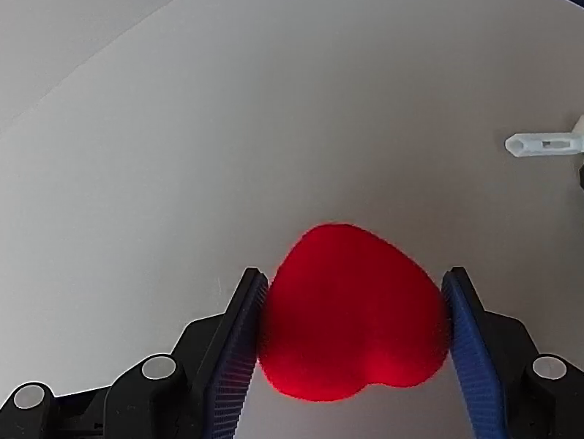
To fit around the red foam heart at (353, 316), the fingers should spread 0.043 m.
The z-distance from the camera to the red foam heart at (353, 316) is 0.097 m.
